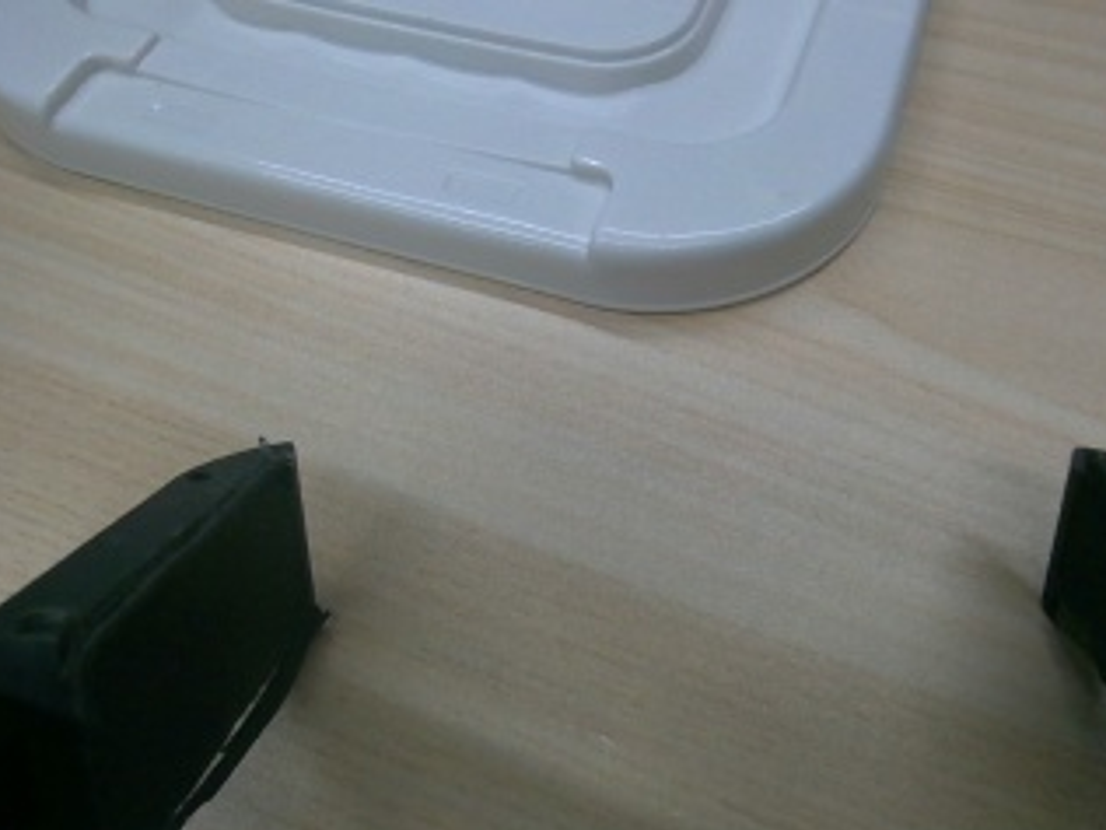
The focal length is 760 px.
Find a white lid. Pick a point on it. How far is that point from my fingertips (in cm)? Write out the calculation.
Where the fingertips would meet: at (667, 464), depth ≈ 11.2 cm
White lid: at (617, 152), depth ≈ 11.6 cm
Forward = object depth - fingertip depth = 11.6 - 11.2 = 0.4 cm
Right of the fingertips ≈ -0.7 cm
Down from the fingertips ≈ -4.7 cm
Distance = √(forward² + right² + down²) = √(0.4² + (-0.7)² + (-4.7)²) = 4.8 cm
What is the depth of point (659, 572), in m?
0.099
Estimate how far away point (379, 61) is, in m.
0.135
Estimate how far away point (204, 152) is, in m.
0.120
